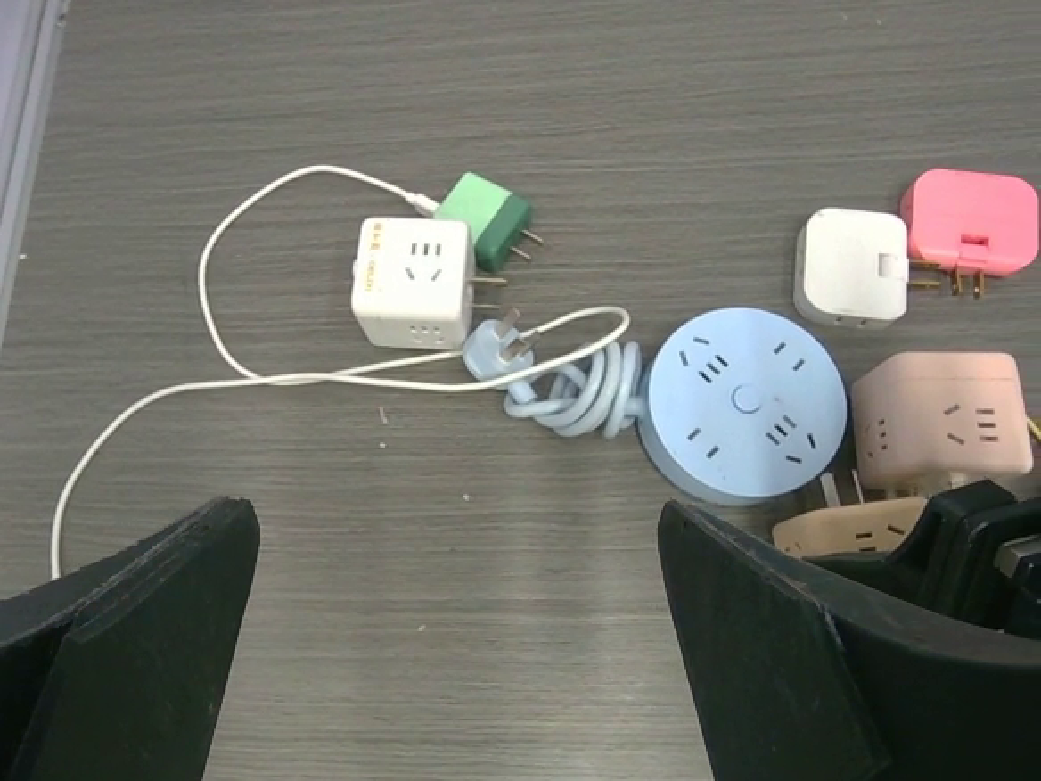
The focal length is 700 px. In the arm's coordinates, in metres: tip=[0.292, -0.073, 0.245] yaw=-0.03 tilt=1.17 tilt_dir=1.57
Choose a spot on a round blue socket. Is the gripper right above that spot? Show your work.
Round blue socket: pixel (742, 423)
Spot straight below the gripper: (492, 592)
Offset right in the image ≈ 0.127 m
Offset up in the image ≈ 0.079 m
Image right, in the arm's axes = (cos(yaw), sin(yaw)) = (cos(-0.03), sin(-0.03)) = (1.000, -0.030)
Image up, in the arm's axes = (-sin(yaw), cos(yaw)) = (0.030, 1.000)
Move = offset right × image right + offset up × image up = 0.127 × (1.000, -0.030) + 0.079 × (0.030, 1.000) = (0.129, 0.075) m
New position = tip + move = (0.292, -0.073) + (0.129, 0.075) = (0.421, 0.002) m
Length of the move = √(0.129² + 0.075²) = 0.149 m
Lined up (within 0.02 m)? 0.149 ≥ 0.02, so no
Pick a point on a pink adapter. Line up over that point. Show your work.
Pink adapter: pixel (972, 221)
Spot straight below the gripper: (492, 592)
Offset right in the image ≈ 0.266 m
Offset up in the image ≈ 0.193 m
Image right, in the arm's axes = (cos(yaw), sin(yaw)) = (cos(-0.03), sin(-0.03)) = (1.000, -0.030)
Image up, in the arm's axes = (-sin(yaw), cos(yaw)) = (0.030, 1.000)
Move = offset right × image right + offset up × image up = 0.266 × (1.000, -0.030) + 0.193 × (0.030, 1.000) = (0.272, 0.185) m
New position = tip + move = (0.292, -0.073) + (0.272, 0.185) = (0.564, 0.112) m
Length of the move = √(0.272² + 0.185²) = 0.329 m
Lined up before moving (within 0.02 m)? 0.329 ≥ 0.02, so no
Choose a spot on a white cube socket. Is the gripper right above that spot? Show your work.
White cube socket: pixel (852, 263)
Spot straight below the gripper: (492, 592)
Offset right in the image ≈ 0.200 m
Offset up in the image ≈ 0.172 m
Image right, in the arm's axes = (cos(yaw), sin(yaw)) = (cos(-0.03), sin(-0.03)) = (1.000, -0.030)
Image up, in the arm's axes = (-sin(yaw), cos(yaw)) = (0.030, 1.000)
Move = offset right × image right + offset up × image up = 0.200 × (1.000, -0.030) + 0.172 × (0.030, 1.000) = (0.205, 0.166) m
New position = tip + move = (0.292, -0.073) + (0.205, 0.166) = (0.497, 0.093) m
Length of the move = √(0.205² + 0.166²) = 0.264 m
Lined up (within 0.02 m)? 0.264 ≥ 0.02, so no
